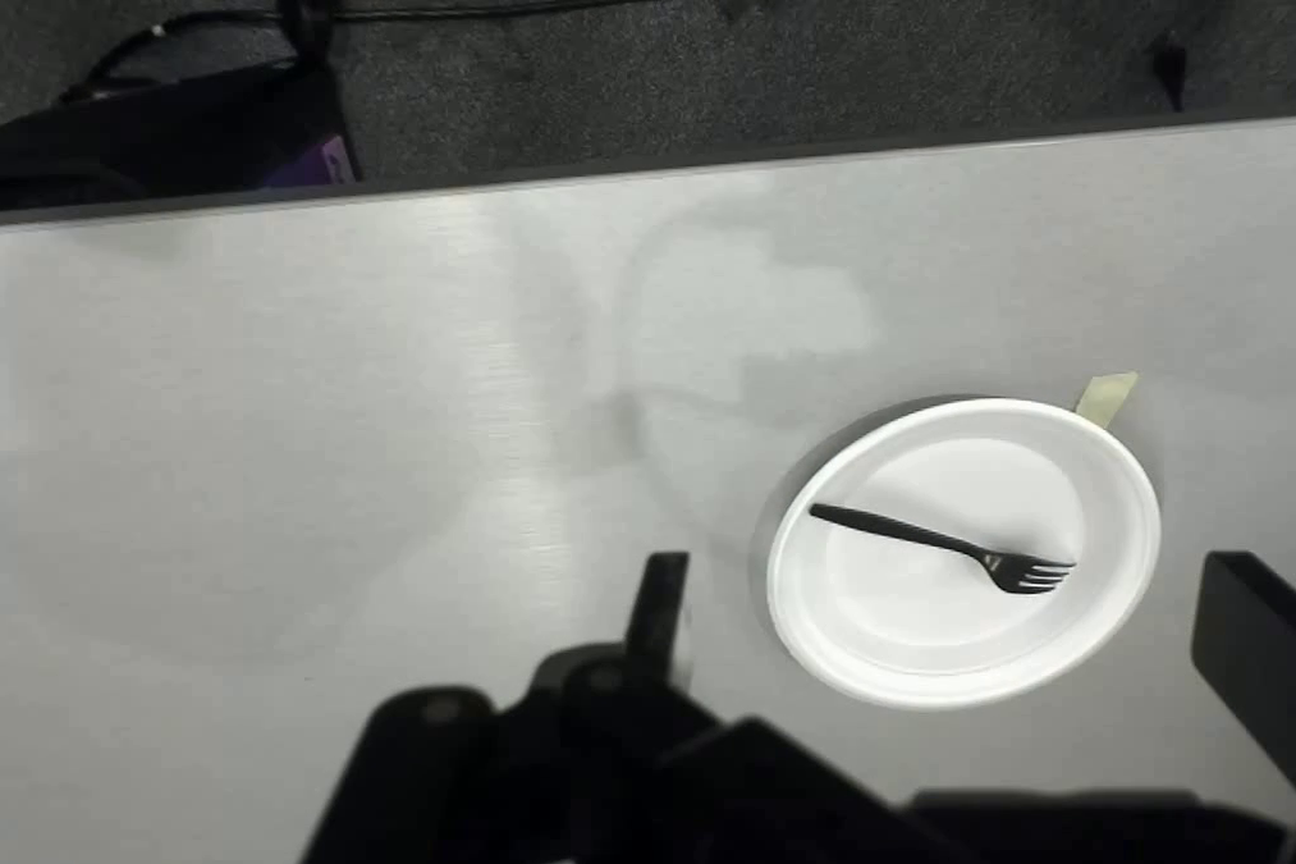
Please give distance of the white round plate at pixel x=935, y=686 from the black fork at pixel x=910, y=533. 12.5cm
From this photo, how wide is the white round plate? 22.2cm
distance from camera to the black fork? 52.8cm
